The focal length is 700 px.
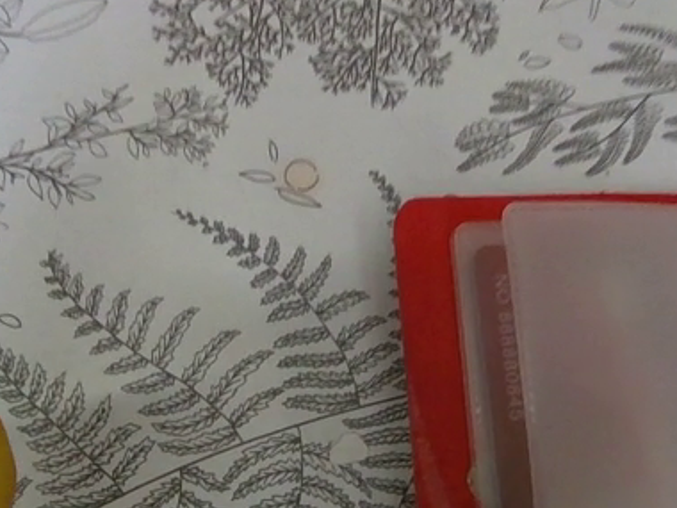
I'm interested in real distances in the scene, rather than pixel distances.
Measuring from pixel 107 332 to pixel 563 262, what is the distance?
3.75 inches

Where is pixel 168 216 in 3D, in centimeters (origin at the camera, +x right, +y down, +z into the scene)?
(-3.7, -0.8, 15.1)

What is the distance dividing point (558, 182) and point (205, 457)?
0.10m

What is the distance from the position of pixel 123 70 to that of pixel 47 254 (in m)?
0.04

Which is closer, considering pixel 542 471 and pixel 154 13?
pixel 542 471

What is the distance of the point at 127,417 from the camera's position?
0.14m

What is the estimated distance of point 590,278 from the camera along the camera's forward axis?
143 mm

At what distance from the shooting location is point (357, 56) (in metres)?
0.16

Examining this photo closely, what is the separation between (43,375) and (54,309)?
0.01m

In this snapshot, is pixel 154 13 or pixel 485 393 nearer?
pixel 485 393

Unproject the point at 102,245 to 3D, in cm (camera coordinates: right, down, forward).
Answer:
(-5.1, -0.2, 14.9)

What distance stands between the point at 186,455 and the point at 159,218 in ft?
0.16

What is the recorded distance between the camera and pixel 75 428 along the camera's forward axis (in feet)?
0.47

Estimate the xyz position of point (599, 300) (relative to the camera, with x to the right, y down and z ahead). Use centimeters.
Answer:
(5.3, 0.9, 14.3)

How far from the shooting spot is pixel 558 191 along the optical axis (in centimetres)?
15.4

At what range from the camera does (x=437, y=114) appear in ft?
0.52

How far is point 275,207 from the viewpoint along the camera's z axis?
0.15 m

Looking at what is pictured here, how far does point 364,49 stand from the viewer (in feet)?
0.52

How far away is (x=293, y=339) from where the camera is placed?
14.7 cm

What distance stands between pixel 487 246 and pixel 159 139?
75 mm
